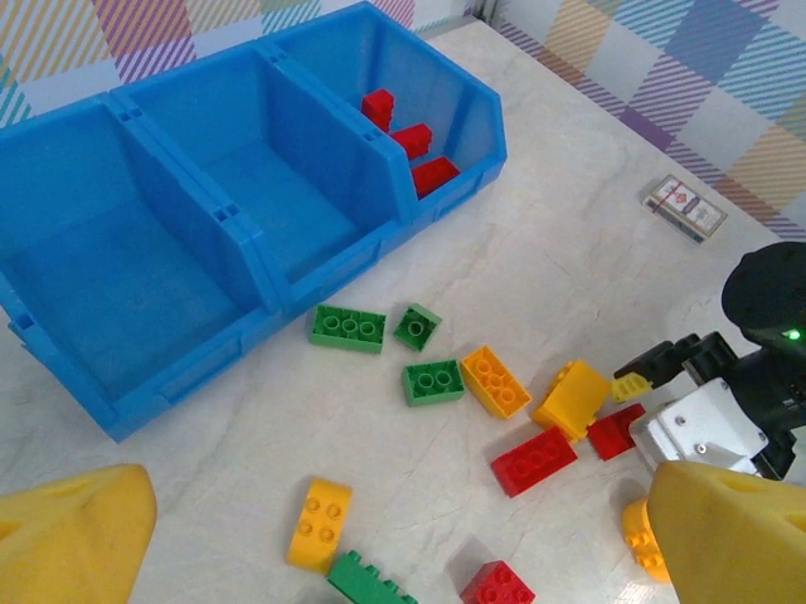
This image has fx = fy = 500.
<question>With pixel rows counted downward from the top edge, which has the smaller row number, the yellow brick seen at (320, 522) or the green brick seen at (340, 327)? Format: JSON</question>
<answer>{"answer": "the green brick"}</answer>
<question>Suppose the picture is drawn on a screen starting at its bottom row. Which shows up first, the green brick seen at (340, 327) or the red lego seen at (544, 453)? Format: JSON</question>
<answer>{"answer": "the red lego"}</answer>
<question>After rotating the image a quarter turn to the right, would the yellow brick seen at (320, 522) sit above or below the red lego seen at (544, 453)? Format: JSON</question>
<answer>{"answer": "above"}</answer>
<question>If someone pokes the right side of the yellow brick seen at (320, 522) from the camera's perspective, does it slide closer or farther with respect to the red lego seen at (544, 453)? Format: JSON</question>
<answer>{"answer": "farther"}</answer>
